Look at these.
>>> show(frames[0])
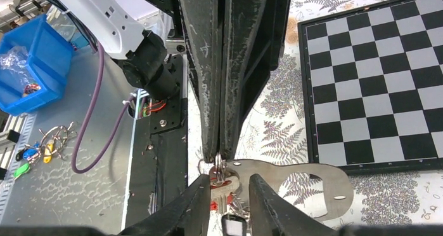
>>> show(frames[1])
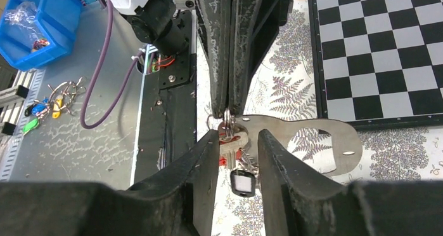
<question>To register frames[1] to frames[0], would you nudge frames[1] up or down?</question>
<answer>down</answer>
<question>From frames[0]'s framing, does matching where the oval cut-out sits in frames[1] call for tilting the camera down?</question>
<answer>yes</answer>
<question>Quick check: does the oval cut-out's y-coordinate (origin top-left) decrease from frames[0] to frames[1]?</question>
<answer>yes</answer>
